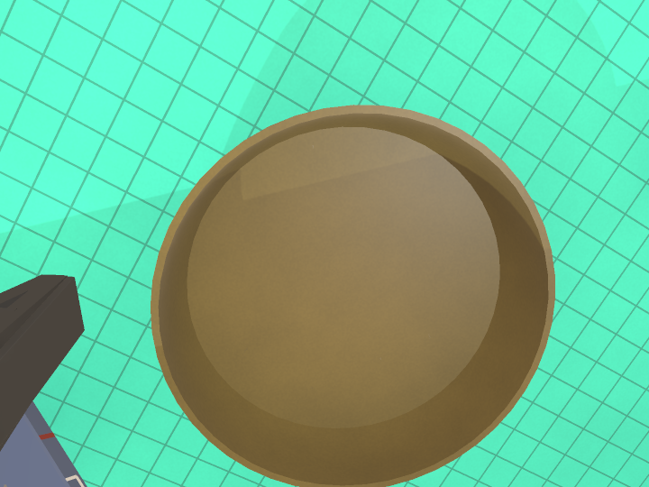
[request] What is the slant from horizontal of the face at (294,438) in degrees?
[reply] 75
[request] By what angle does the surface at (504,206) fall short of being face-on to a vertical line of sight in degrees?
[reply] 78
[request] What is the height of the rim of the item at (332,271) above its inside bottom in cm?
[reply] 2.2
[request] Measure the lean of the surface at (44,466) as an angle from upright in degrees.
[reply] 57
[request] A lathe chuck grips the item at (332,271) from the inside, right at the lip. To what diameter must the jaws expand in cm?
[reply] 10.1
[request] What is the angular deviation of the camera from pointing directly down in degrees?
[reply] 15
